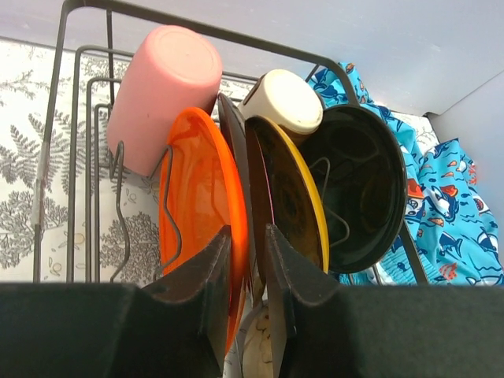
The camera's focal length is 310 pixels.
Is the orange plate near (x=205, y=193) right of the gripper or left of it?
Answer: left
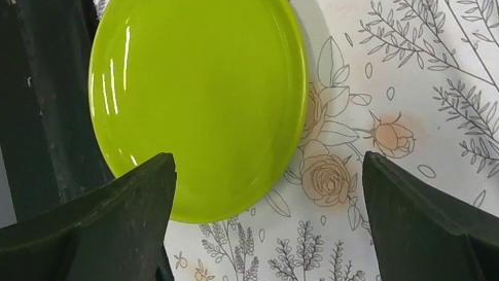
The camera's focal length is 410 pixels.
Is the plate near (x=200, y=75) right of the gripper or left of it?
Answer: left
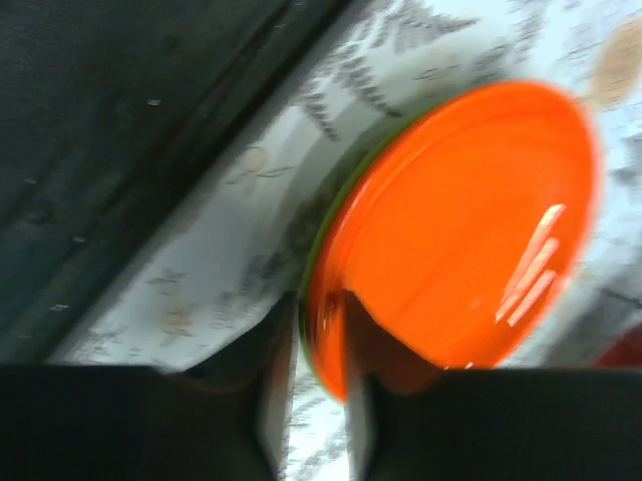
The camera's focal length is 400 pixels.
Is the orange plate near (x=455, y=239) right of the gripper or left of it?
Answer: right
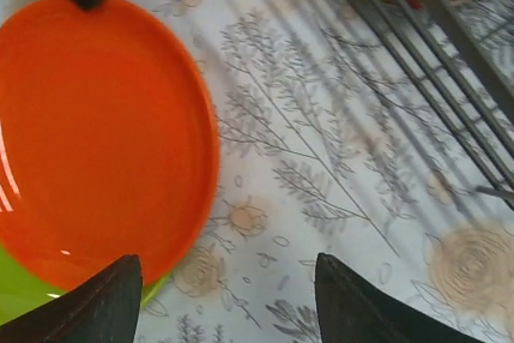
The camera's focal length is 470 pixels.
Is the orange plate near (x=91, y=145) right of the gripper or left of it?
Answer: left
